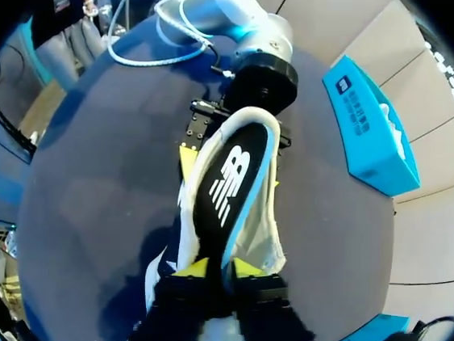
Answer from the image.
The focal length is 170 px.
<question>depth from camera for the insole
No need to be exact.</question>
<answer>11 cm, roughly.</answer>
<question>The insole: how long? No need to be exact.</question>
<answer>About 10 cm, I think.</answer>
